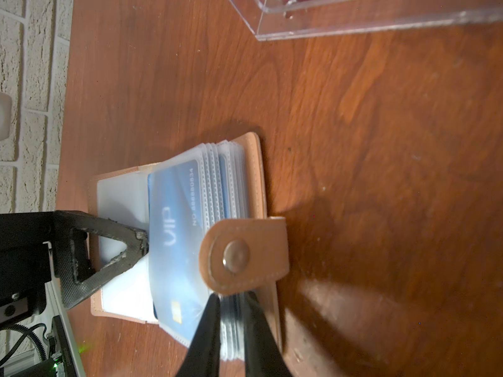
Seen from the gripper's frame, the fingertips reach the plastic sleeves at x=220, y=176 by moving 1 centimeter to the left, 5 centimeters up and 3 centimeters forward.
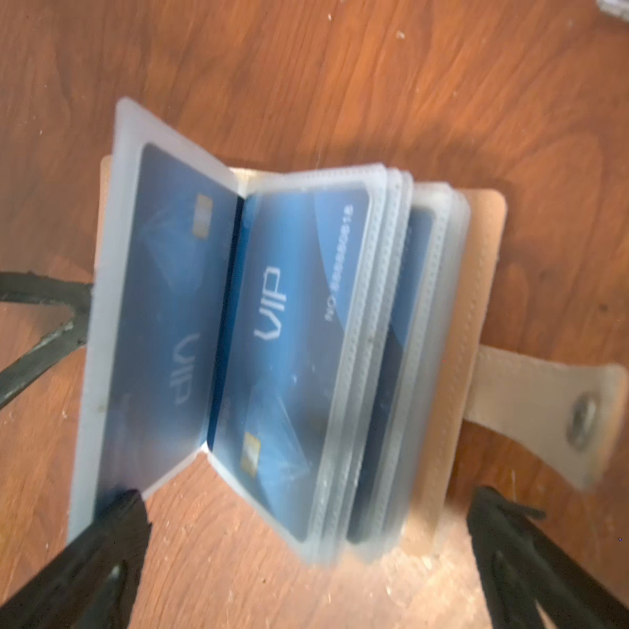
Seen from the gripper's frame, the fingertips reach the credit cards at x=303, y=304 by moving 0 centimeters to the left, 5 centimeters up and 2 centimeters forward.
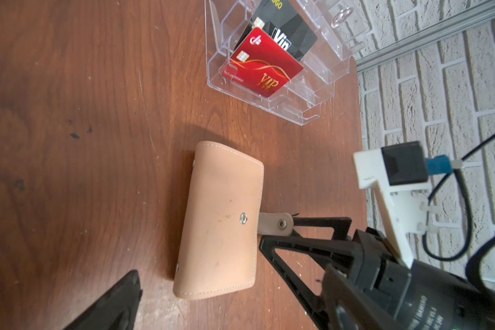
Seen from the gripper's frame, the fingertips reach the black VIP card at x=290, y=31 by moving 6 centimeters to the right, 12 centimeters up and 15 centimeters forward.
